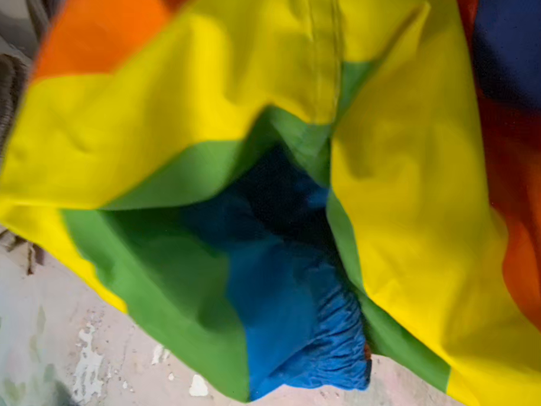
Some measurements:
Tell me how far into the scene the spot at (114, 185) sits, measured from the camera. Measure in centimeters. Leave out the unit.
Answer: 12.4
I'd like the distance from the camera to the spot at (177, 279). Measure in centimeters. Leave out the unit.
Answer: 13.5
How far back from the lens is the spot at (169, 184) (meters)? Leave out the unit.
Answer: 0.129
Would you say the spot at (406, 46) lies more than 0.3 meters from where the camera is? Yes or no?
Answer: no
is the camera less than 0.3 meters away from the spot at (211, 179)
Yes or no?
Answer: yes
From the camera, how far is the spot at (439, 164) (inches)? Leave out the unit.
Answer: 5.2
